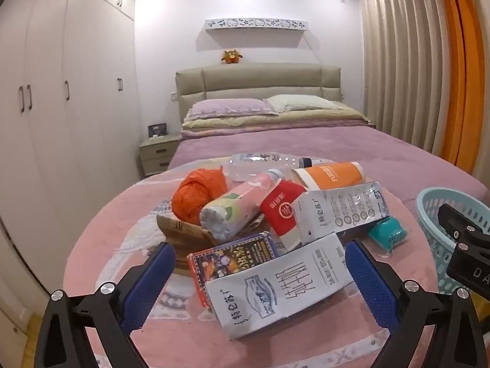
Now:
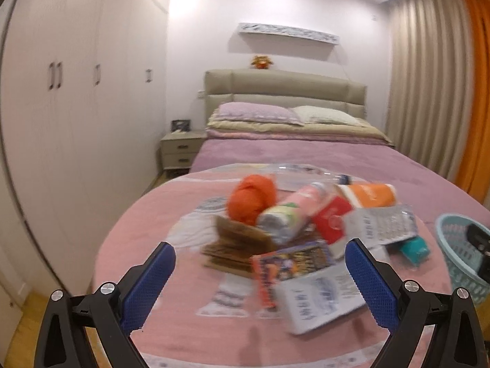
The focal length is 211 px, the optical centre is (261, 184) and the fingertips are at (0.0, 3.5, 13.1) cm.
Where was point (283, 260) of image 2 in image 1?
[220, 257]
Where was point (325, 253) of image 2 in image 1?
[268, 247]
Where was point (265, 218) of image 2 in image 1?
[205, 214]
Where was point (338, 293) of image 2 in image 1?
[279, 292]
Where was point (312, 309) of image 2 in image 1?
[245, 312]
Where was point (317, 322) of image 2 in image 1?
[254, 327]
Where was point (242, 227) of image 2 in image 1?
[181, 225]
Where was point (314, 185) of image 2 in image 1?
[270, 172]
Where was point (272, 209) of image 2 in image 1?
[212, 203]
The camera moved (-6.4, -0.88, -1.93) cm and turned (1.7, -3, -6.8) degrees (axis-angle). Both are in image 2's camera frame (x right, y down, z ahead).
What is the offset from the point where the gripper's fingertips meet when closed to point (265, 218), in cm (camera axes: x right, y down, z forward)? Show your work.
Same point in image 1: (205, 214)
Lens distortion: small
Corrected for the turn = (205, 214) rotated by (-1.7, 3, 6.8) degrees = (213, 214)
Parallax in x = 213 - 265 = -52 px
Pixels from centre = 213 - 261 = -48 px
Depth = (focal length × move right - pixels from centre × move ahead) / parallax = (211 × (-6.4) - (-48) × (-1.93)) / (-52) = (-1350.4 - 92.64) / (-52) = -1443.04 / (-52) = 27.8 cm
Right of the camera = (x - centre x) × depth / focal length = (265 - 261) × 27.8 / 211 = 0.5 cm
Down from the camera = (y - centre y) × depth / focal length = (218 - 184) × 27.8 / 211 = 4.5 cm
Offset = (right, down, depth) - fingertips = (0.5, 4.5, 27.8) - (0.0, 3.5, 13.1) = (0.5, 1.0, 14.7) cm
Is that point where the fingertips would close? no
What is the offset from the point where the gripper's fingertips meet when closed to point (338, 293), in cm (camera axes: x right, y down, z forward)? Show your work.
Same point in image 1: (279, 292)
Lens distortion: too large to triangulate
Estimated depth ≈ 17.9 cm
Right of the camera ≈ 7.6 cm
Down from the camera ≈ 10.7 cm
Offset = (right, down, depth) - fingertips = (7.6, 10.7, 17.9) - (0.0, 3.5, 13.1) = (7.6, 7.2, 4.8) cm
Is that point where the fingertips would close? no
